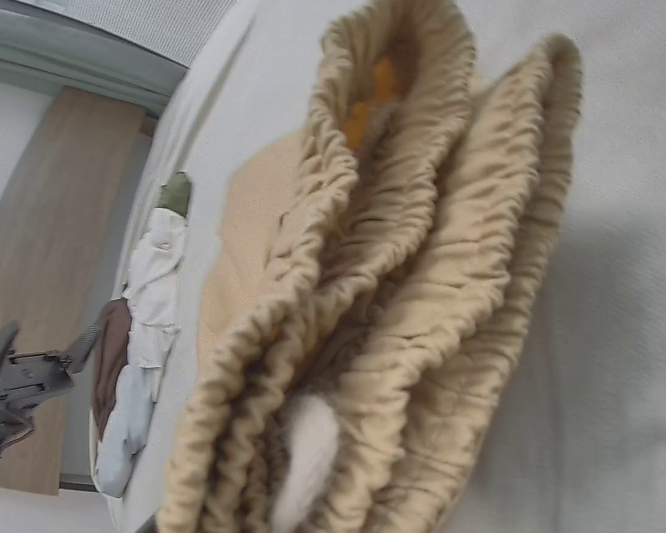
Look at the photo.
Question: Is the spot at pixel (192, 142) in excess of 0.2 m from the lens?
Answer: yes

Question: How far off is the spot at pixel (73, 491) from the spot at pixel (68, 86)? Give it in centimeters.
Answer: 152.5

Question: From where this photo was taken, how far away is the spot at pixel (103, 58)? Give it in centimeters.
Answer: 88.0

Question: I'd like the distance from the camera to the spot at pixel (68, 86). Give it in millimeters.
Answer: 941

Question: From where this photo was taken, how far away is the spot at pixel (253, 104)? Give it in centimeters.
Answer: 35.4

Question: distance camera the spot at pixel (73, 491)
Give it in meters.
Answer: 0.567

